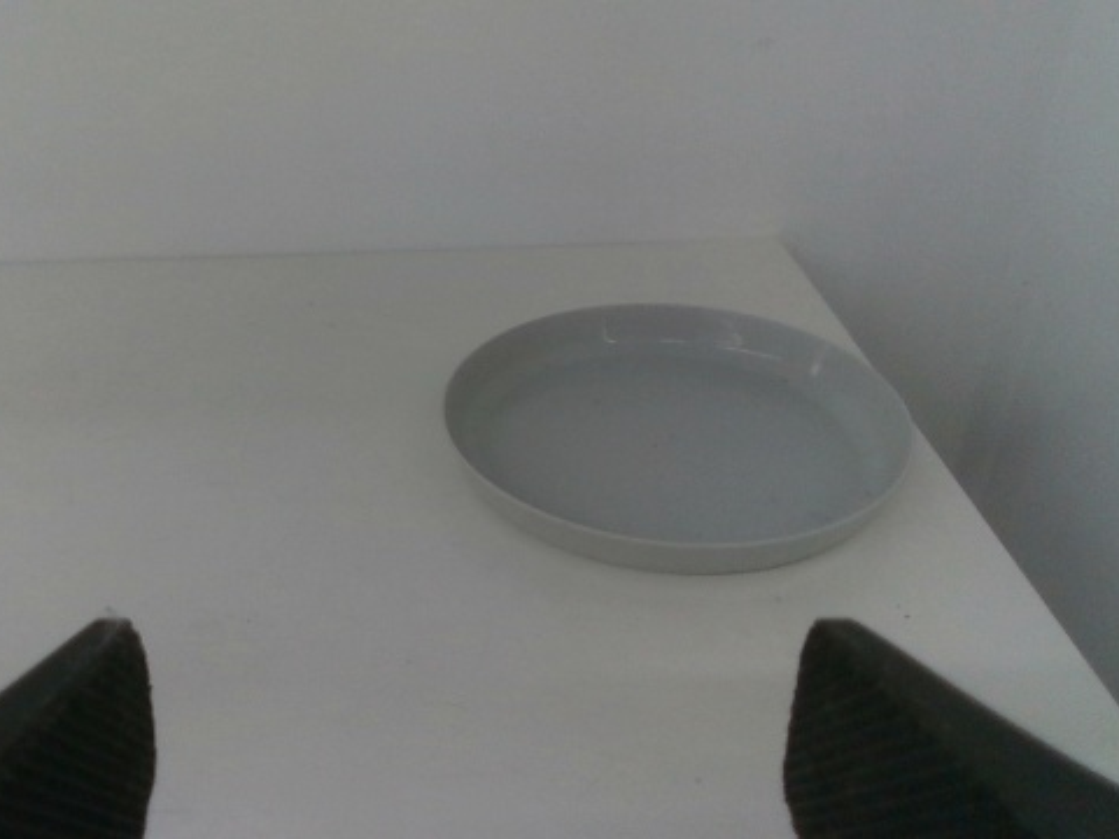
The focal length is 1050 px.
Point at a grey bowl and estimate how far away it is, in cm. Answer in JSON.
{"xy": [677, 432], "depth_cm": 44.3}
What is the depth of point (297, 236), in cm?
62.5
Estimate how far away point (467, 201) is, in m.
0.61
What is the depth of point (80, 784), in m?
0.10
